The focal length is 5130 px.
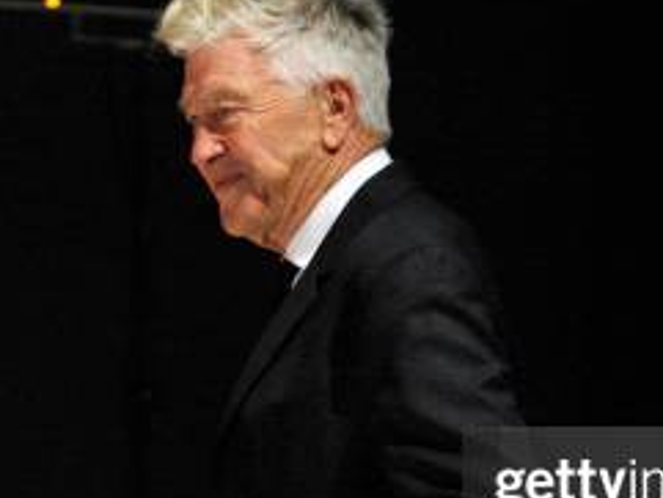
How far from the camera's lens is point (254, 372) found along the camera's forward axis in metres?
6.41

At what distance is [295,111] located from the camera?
21.7 ft

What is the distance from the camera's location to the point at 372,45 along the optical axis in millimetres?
6716

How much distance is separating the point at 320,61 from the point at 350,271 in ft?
1.39

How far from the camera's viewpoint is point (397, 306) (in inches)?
242

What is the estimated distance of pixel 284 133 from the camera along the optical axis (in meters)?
6.60

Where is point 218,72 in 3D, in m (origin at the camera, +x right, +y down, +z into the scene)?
(-0.15, -0.23, 6.68)

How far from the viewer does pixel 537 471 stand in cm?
765

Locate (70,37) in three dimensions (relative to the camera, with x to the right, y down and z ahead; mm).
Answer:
(-421, -341, 8270)

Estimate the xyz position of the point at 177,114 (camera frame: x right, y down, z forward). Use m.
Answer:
(-0.26, -0.22, 8.57)

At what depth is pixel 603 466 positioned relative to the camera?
8.90m

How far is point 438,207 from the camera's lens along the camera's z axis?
645cm

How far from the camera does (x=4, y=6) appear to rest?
8.03 m
